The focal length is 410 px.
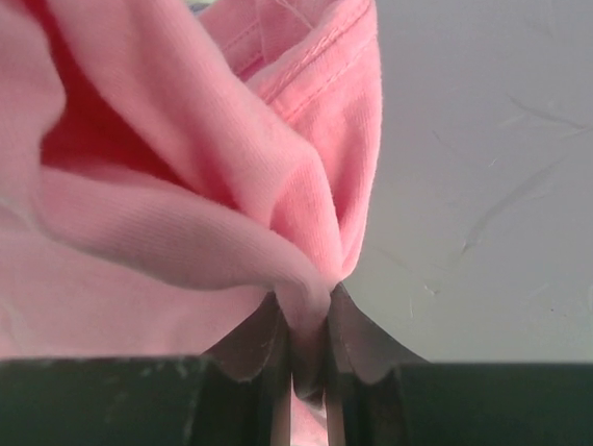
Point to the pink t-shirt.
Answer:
[216, 199]

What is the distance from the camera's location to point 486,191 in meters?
0.31

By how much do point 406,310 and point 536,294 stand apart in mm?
146

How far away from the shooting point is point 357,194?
0.14m

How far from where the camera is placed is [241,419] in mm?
49

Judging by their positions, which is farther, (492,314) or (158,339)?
(492,314)

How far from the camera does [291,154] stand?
0.11 m

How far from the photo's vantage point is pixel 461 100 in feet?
0.97

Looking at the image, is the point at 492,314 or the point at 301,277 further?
the point at 492,314

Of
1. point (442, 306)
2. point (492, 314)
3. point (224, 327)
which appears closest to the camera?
point (224, 327)

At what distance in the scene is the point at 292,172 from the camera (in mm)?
116

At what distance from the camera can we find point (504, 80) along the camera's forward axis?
0.878ft

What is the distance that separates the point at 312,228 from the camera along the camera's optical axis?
4.94 inches

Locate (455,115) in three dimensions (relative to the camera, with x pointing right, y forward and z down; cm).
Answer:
(11.9, 30.3, -8.1)

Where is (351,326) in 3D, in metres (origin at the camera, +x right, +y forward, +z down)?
(0.013, 0.093, 0.024)

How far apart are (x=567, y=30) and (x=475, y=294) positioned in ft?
0.70

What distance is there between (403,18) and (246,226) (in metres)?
0.26

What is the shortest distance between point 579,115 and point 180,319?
0.849 feet
